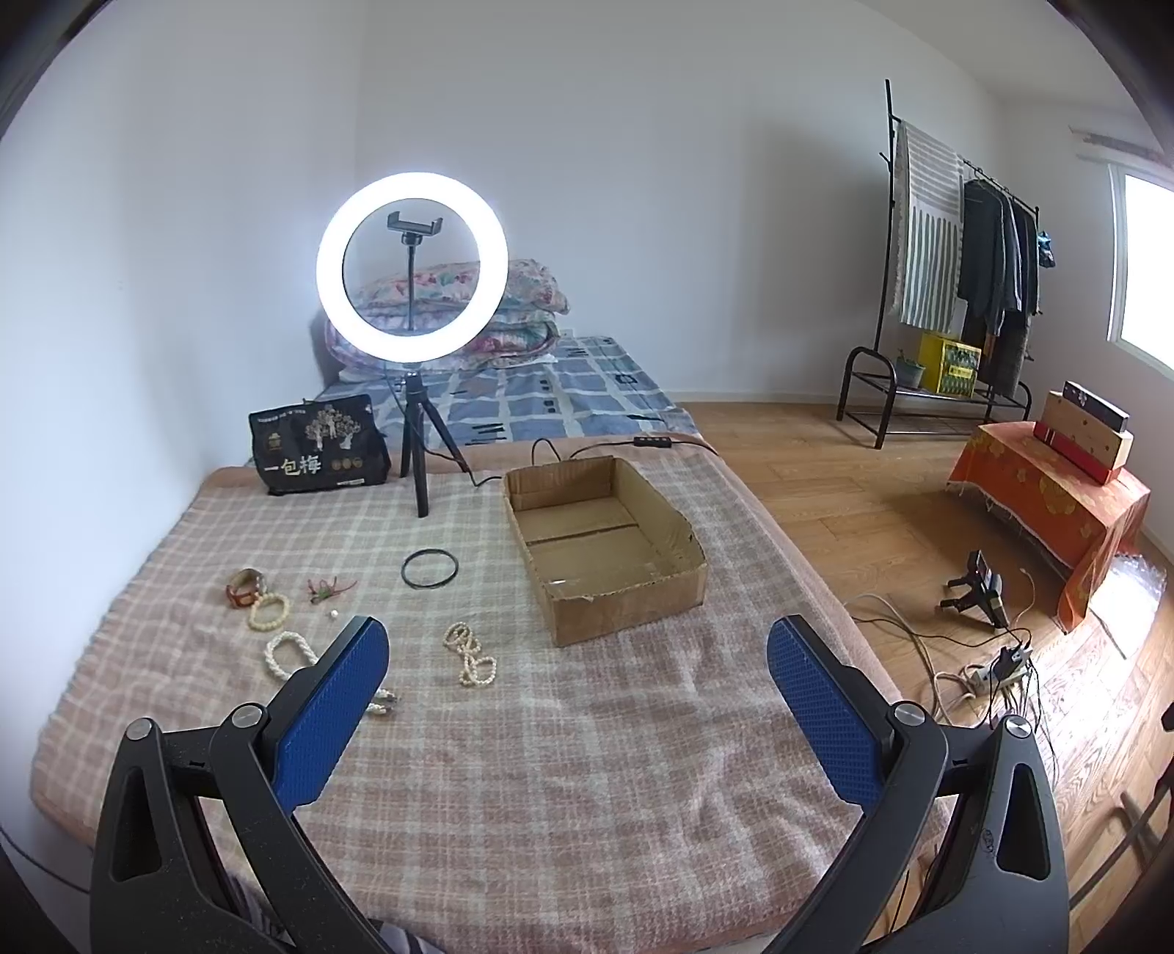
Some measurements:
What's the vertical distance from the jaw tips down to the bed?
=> 242 mm.
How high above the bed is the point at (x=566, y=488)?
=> 30 mm.
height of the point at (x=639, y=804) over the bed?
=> 0 mm.
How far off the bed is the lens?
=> 338 mm.
